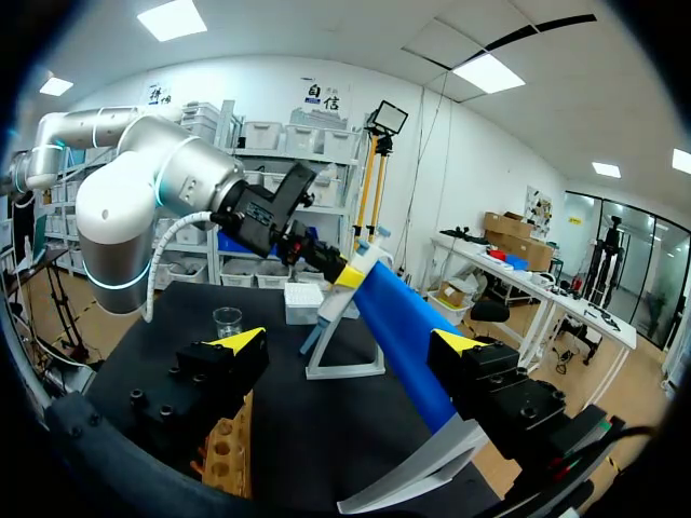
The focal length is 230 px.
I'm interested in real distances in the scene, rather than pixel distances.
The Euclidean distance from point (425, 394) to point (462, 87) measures 9.8 feet.
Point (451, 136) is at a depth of 8.1 feet.
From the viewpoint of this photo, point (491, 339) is 4.0 feet away.
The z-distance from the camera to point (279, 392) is 1.1 feet.
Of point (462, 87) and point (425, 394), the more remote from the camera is point (462, 87).
